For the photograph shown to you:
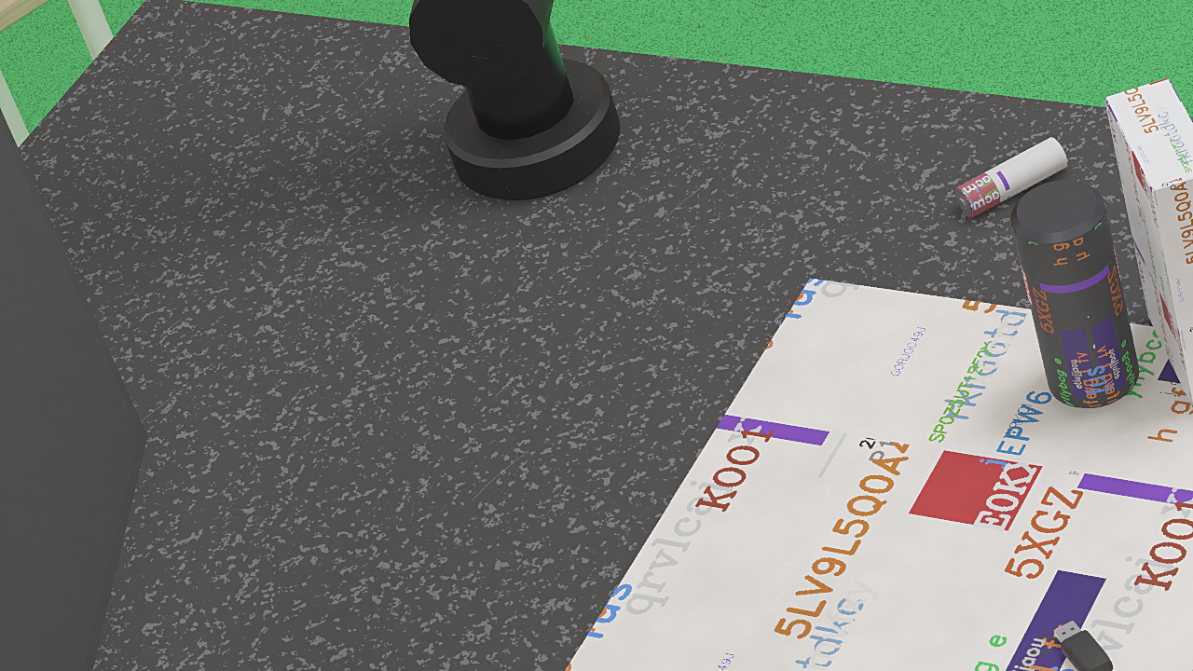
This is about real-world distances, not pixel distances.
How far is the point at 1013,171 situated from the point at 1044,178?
0.023 m

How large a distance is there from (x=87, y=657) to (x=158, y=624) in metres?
0.175

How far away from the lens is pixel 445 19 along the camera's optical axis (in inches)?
89.95

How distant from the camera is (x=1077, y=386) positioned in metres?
2.073

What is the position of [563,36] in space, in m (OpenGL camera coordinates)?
(-0.037, 0.335, -4.074)

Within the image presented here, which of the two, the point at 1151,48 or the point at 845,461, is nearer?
the point at 845,461

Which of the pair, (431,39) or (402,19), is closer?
(431,39)

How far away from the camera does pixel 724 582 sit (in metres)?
2.056

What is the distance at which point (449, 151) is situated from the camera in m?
2.386

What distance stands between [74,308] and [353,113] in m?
0.497

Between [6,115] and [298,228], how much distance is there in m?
1.737

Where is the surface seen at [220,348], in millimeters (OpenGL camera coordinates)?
(-242, -8, -2333)

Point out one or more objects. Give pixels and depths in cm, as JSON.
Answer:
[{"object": "battery", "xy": [1010, 177], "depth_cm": 223.5}, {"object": "USB stick", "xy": [1082, 649], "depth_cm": 193.6}]

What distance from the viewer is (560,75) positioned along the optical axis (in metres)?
2.356

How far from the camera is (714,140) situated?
7.766ft

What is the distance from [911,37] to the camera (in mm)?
3911

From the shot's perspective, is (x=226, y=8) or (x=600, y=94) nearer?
(x=600, y=94)

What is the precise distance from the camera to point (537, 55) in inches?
90.37
